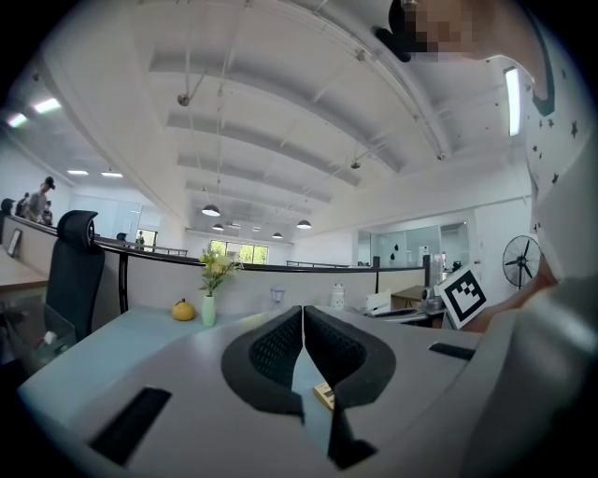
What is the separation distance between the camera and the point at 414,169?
2.79m

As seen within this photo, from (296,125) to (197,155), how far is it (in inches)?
108.16

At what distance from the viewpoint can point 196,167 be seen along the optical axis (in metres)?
3.34

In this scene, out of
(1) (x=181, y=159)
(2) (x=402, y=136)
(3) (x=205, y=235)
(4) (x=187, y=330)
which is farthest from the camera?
(3) (x=205, y=235)

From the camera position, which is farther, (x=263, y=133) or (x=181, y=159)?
(x=181, y=159)

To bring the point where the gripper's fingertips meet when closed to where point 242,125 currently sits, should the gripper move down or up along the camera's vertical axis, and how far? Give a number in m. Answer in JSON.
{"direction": "up", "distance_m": 2.490}

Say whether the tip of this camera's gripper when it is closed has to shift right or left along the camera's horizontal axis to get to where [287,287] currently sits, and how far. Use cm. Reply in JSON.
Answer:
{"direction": "left", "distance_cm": 7.8}

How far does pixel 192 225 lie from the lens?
16.830ft

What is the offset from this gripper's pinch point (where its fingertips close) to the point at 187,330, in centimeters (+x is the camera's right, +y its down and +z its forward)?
(-42.0, 29.2, 26.7)

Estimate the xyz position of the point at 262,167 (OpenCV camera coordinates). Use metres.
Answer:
(-1.133, -2.105, 3.928)

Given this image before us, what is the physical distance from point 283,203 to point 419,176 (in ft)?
15.62

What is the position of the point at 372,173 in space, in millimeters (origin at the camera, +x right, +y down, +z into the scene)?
(2160, -1904, 3709)

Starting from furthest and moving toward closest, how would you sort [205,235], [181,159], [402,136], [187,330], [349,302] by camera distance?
[205,235] > [181,159] > [402,136] > [349,302] > [187,330]

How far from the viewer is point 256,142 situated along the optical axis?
2832 mm

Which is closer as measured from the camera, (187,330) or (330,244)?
(187,330)

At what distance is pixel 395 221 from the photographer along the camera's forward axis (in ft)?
10.84

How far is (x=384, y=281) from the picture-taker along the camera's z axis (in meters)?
1.27

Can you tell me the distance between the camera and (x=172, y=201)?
3498 mm

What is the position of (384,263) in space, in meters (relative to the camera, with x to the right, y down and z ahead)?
(3.290, 1.039, 4.937)

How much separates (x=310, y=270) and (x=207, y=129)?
361.5 centimetres

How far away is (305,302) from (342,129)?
2897 millimetres

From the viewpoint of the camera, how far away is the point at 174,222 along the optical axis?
4.02 metres

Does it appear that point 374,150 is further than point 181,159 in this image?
No

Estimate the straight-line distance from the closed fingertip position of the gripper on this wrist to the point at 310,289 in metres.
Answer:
0.79

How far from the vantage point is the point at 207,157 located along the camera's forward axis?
3.29 m

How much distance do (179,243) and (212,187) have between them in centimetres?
268.3

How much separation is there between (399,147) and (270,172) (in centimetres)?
359.6
